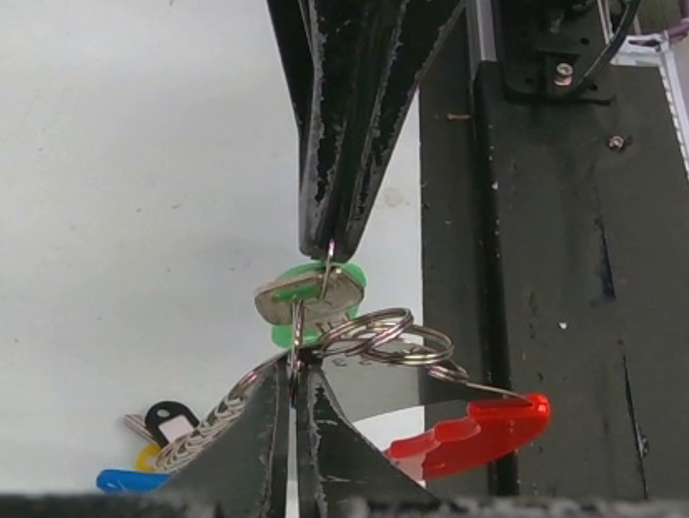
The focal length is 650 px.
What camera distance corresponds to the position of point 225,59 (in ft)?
1.354

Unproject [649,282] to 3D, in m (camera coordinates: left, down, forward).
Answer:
(-0.164, 0.013, 0.361)

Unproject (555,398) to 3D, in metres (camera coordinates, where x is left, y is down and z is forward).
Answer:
(-0.103, 0.069, 0.322)

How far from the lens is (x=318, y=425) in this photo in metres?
0.105

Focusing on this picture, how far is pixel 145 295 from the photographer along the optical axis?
32.6 centimetres

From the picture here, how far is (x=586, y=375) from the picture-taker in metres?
0.330

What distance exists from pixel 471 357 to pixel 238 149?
176 millimetres

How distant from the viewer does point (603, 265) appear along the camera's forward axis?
1.194ft

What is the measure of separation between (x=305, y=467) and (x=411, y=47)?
2.88 inches

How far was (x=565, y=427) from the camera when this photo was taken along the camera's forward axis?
0.315m

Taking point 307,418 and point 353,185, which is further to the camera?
point 353,185

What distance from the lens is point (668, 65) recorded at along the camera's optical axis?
0.449 metres

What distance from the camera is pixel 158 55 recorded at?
407 mm

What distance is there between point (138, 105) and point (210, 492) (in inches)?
13.69

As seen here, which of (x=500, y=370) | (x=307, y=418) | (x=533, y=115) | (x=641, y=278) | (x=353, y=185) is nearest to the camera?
(x=307, y=418)

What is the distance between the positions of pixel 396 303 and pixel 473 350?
0.153 feet

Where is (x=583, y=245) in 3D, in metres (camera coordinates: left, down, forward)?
(-0.131, -0.007, 0.369)

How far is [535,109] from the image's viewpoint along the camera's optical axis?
417 millimetres

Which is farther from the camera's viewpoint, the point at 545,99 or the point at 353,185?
the point at 545,99

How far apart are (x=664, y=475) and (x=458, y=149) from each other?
0.216 metres

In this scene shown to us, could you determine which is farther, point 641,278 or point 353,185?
point 641,278

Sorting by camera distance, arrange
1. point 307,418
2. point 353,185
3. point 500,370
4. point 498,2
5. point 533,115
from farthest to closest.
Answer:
1. point 498,2
2. point 533,115
3. point 500,370
4. point 353,185
5. point 307,418

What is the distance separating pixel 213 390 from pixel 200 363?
0.015 m
